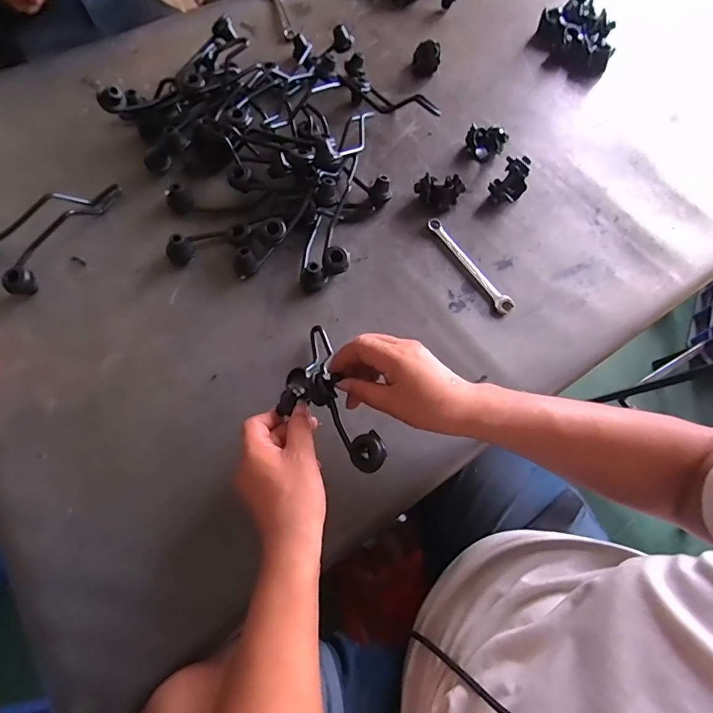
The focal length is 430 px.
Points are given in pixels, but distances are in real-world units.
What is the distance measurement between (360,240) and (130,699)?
1.808ft

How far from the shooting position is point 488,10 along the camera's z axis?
783mm

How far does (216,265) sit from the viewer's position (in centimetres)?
56.8

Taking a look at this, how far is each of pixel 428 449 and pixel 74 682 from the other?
388 mm

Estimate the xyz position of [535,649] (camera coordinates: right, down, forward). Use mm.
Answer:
(128, 210, 306)

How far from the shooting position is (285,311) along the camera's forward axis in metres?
0.540

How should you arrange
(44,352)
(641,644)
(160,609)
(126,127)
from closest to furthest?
1. (641,644)
2. (160,609)
3. (44,352)
4. (126,127)

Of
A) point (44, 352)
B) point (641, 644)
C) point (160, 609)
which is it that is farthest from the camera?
point (44, 352)

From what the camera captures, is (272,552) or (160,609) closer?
(272,552)

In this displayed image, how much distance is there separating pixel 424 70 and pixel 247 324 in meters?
0.538

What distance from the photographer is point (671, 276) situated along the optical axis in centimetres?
57.0

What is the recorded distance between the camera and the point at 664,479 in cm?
37.4

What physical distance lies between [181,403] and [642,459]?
0.468 metres

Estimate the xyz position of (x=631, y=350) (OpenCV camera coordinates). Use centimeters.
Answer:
(87.2, -1.9, 135.6)

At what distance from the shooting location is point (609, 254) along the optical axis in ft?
1.913

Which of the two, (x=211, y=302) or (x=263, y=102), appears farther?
(x=263, y=102)

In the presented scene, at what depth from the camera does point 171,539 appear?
17.98 inches

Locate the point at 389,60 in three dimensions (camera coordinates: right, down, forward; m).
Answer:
(0.056, -0.502, 0.725)

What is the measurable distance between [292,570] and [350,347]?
0.193 metres

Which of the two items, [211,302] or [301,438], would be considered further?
[211,302]

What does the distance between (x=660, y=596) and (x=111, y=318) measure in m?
0.586

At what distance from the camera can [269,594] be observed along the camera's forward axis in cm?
33.5

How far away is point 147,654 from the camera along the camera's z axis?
41.4 cm
